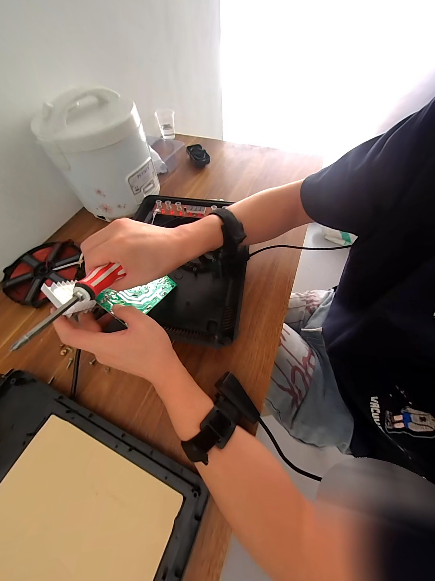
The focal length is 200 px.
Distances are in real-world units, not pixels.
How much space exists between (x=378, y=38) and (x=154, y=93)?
2.864ft

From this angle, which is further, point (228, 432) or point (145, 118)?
point (145, 118)

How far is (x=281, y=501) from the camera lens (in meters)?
0.220

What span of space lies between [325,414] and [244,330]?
223 mm

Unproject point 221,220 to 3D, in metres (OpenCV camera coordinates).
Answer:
(0.006, -0.103, 0.301)

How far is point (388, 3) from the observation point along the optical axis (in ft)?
1.955

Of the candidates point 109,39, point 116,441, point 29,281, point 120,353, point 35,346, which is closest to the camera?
point 120,353

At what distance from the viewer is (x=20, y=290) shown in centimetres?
42.4

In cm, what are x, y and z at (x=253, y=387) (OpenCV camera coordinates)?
(5.8, 15.5, 32.8)

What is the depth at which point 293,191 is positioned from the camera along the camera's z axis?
0.339 metres

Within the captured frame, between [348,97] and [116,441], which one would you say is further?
[348,97]

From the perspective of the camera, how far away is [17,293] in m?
0.424

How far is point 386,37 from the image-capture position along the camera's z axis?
2.366 feet

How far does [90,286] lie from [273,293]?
0.311 metres

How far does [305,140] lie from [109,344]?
131.4cm

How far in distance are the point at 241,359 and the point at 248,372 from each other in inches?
0.95

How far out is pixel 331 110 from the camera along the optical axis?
38.08 inches

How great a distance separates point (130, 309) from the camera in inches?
10.92

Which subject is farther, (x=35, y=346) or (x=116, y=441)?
(x=35, y=346)

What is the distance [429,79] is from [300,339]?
4.318 feet

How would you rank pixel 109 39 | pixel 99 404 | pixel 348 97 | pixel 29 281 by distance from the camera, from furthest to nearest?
pixel 348 97
pixel 109 39
pixel 29 281
pixel 99 404

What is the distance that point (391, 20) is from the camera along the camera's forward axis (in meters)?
0.665

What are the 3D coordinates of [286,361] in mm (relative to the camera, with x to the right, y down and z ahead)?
(143, 147, 423)
